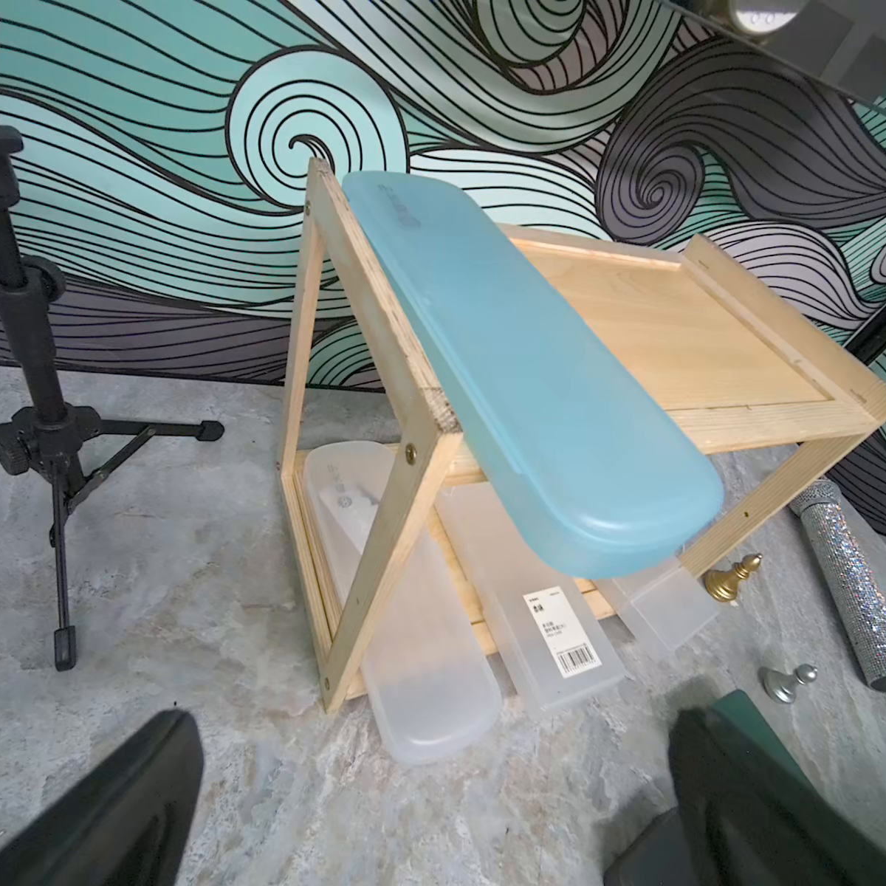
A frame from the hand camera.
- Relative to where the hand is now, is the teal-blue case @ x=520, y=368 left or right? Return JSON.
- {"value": "right"}
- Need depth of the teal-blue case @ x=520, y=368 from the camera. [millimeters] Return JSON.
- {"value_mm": 184}
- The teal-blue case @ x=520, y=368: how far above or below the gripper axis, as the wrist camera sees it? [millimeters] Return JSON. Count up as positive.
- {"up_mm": 31}
